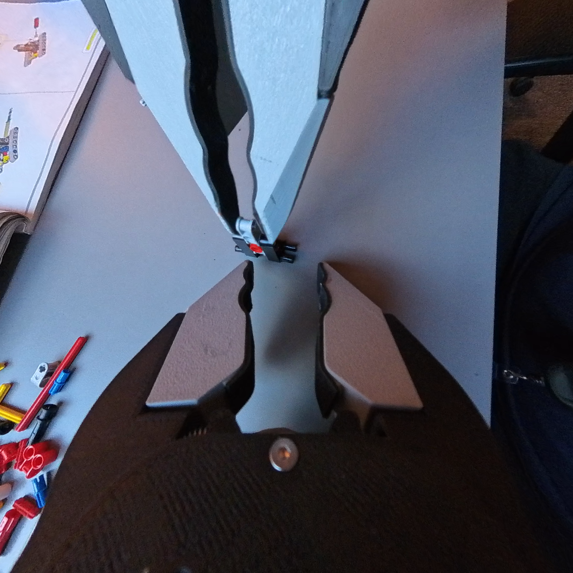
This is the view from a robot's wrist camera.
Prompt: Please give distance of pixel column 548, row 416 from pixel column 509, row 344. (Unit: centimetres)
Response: Close to 5.2 cm.

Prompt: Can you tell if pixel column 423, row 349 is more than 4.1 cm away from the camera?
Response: Yep

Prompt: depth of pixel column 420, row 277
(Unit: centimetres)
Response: Looks like 14.6 cm.

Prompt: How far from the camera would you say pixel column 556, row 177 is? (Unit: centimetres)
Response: Roughly 24.9 cm from the viewpoint.

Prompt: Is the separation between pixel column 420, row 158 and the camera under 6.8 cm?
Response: Nope

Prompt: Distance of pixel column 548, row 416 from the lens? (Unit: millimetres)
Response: It's 173 mm away.

